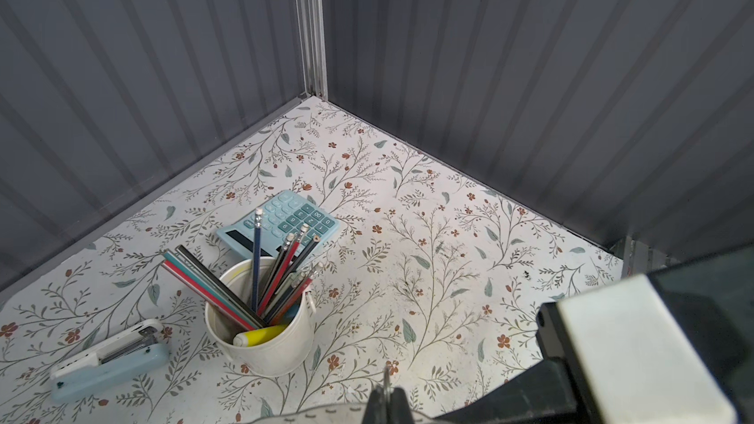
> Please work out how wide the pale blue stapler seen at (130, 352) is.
Approximately 4.8 centimeters
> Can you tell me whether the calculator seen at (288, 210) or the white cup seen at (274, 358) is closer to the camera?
The white cup
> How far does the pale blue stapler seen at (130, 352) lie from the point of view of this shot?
Approximately 34.5 centimeters
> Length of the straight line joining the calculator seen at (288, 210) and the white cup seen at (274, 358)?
Approximately 23.6 centimeters
